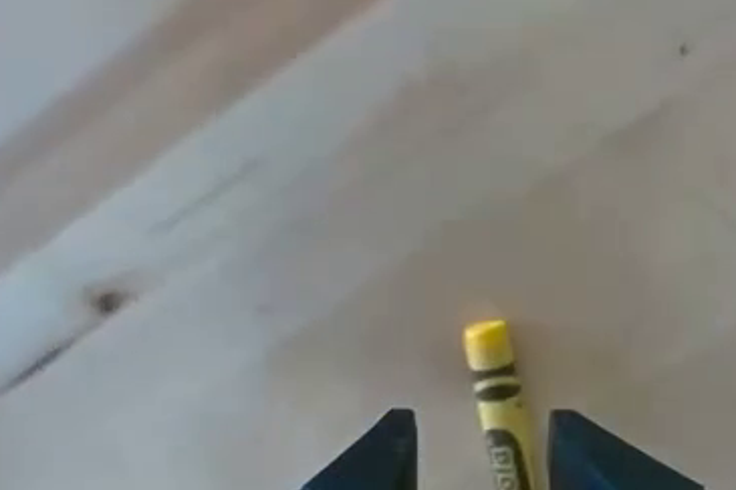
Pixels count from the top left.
[request] Does the yellow crayon located at 491,353 lie closer than 0.9 cm to the tips of the claw? Return a boolean.
[reply] False
